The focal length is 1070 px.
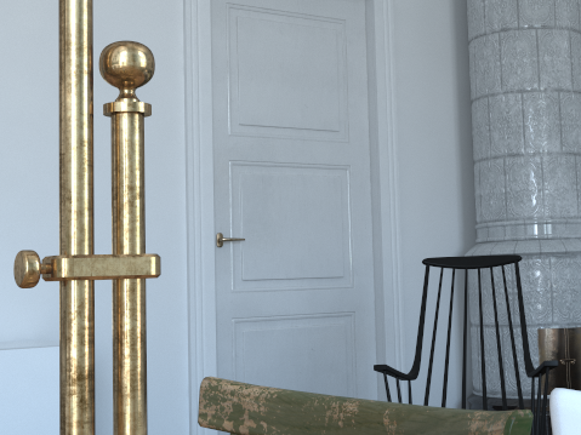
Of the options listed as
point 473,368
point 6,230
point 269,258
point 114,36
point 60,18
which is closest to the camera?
point 60,18

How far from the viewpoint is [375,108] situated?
531 centimetres

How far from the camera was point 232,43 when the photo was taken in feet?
16.3

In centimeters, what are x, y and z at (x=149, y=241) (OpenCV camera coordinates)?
(-59, 10, 464)

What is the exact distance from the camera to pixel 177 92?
4.75 meters

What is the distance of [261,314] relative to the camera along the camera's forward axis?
496 centimetres

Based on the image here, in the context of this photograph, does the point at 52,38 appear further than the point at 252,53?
No

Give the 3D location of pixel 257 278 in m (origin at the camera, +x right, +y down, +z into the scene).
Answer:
(-0.15, 0.28, 4.96)

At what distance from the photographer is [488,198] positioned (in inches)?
207

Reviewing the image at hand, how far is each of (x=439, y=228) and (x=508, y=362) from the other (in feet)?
2.66

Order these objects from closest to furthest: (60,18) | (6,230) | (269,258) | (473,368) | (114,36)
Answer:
(60,18) → (6,230) → (114,36) → (269,258) → (473,368)

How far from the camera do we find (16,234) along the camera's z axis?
4.34 m

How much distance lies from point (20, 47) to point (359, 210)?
5.93 ft

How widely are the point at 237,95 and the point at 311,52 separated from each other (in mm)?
477

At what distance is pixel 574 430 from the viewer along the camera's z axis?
2.34 ft

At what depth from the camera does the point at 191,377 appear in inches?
184

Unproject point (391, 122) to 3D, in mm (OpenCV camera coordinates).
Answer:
(506, -476, 5334)

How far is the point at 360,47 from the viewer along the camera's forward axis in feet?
17.6

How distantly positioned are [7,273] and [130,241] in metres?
4.09

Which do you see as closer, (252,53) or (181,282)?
(181,282)

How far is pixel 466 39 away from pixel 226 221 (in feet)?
5.78

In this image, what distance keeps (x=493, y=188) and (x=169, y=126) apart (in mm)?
1629
